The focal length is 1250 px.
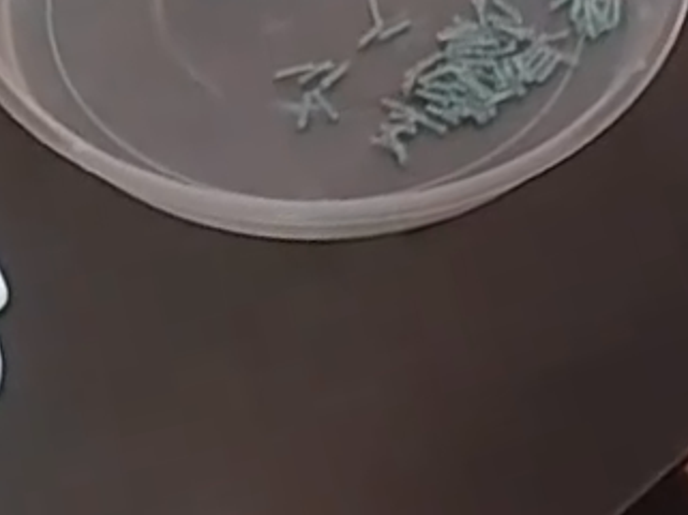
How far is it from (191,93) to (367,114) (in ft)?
0.190

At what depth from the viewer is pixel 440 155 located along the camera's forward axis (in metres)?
0.389

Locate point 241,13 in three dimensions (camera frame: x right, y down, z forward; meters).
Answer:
(-0.035, -0.083, 0.423)

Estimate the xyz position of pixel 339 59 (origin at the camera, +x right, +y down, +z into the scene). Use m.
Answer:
(-0.001, -0.065, 0.411)

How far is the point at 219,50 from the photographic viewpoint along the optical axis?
0.415 m

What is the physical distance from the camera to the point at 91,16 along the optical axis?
1.376 ft

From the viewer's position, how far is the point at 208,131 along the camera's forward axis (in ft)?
1.296

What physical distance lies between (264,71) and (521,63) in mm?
84

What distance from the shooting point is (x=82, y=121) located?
39.3cm

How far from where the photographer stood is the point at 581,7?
16.60 inches

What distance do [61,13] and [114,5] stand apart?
1.8 centimetres

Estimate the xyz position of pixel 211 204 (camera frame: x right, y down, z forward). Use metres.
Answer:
(-0.038, -0.015, 0.360)

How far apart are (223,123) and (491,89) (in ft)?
0.283

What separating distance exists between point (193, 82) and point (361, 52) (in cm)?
5.6

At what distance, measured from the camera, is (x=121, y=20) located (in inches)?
16.53

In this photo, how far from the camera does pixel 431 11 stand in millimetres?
421

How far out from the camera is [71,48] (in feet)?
1.350
